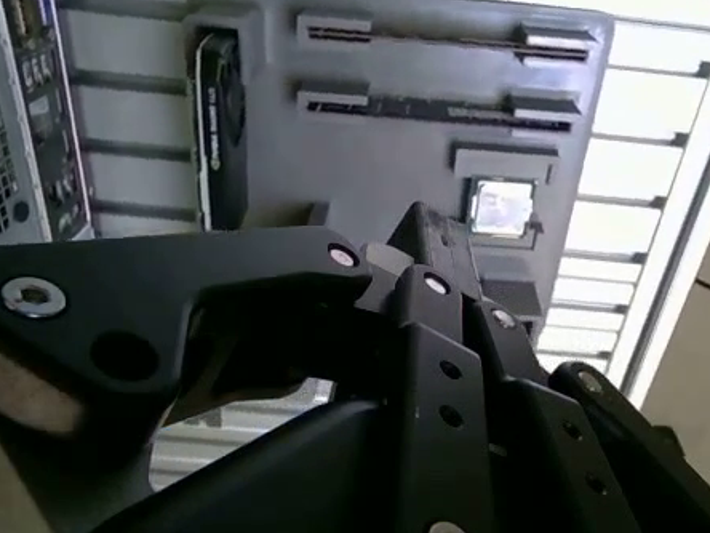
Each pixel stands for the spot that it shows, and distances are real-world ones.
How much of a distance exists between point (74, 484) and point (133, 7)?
1.034 ft

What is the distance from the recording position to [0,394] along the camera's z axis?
6.8cm

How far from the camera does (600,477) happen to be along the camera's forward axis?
0.081 m

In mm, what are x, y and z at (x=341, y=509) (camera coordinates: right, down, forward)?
(-1, 27, 70)

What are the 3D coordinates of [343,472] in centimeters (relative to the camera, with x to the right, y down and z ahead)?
(-0.1, 2.4, 7.5)

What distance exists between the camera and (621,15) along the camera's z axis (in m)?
0.311

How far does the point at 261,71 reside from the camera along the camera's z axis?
32.9 centimetres

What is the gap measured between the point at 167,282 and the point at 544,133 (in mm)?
292

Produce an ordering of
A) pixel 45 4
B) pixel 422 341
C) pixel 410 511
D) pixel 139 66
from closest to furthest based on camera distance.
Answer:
pixel 410 511
pixel 422 341
pixel 45 4
pixel 139 66

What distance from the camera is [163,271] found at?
3.37 inches

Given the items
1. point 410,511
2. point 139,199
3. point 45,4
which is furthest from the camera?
point 139,199

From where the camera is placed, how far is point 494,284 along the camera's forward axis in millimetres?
385

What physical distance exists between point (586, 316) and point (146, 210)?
28.8cm

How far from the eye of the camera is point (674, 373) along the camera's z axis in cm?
143.1

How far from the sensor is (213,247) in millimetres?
96

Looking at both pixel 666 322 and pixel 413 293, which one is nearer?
pixel 413 293

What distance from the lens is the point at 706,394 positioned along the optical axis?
4.792 ft

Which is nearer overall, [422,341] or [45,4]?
[422,341]

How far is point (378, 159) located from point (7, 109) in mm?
180

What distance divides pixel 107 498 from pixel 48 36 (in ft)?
1.015

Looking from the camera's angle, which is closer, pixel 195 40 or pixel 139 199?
pixel 195 40

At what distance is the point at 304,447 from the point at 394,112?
0.911ft

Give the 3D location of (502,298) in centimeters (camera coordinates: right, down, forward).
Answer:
(8.9, 1.9, 37.3)
